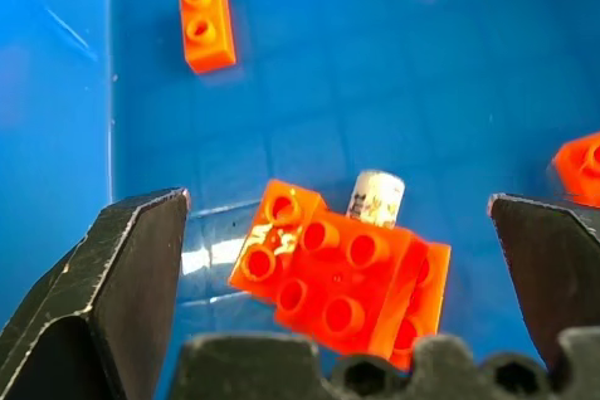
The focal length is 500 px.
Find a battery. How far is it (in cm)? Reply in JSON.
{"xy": [377, 193], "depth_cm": 13.7}
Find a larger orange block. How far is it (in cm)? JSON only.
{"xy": [209, 50], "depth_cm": 17.1}
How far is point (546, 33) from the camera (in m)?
0.160
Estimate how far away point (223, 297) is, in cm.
15.3
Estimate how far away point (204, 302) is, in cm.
15.4
